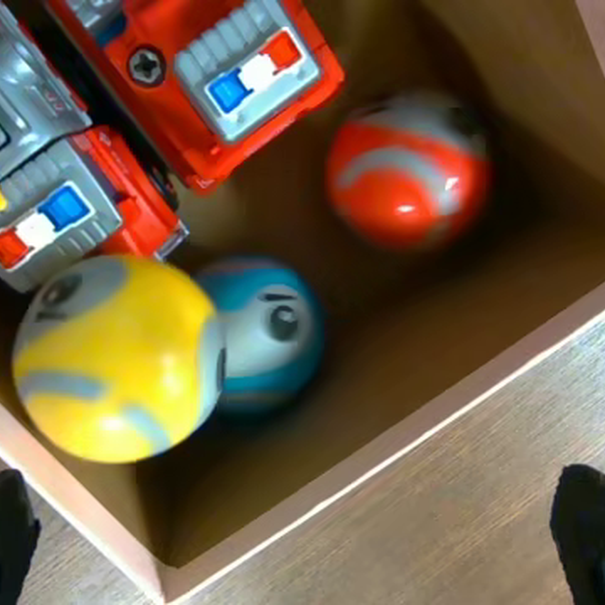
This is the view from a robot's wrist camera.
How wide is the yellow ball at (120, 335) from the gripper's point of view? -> 5.5 centimetres.
